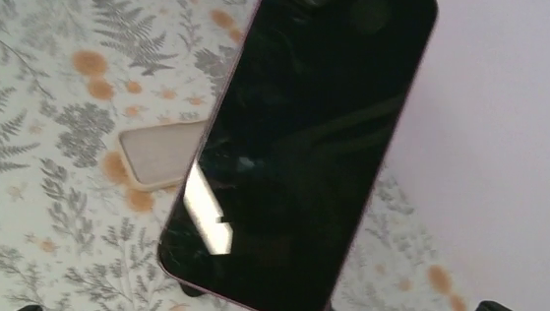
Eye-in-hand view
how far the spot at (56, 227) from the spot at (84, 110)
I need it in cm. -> About 14.3 centimeters
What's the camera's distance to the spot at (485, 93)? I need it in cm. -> About 52.8 centimeters
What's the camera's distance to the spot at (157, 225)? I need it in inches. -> About 16.7 inches
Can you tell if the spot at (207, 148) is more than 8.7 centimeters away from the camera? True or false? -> True
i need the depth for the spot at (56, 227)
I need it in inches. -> About 14.7 inches
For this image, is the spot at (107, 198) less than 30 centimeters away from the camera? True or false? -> False
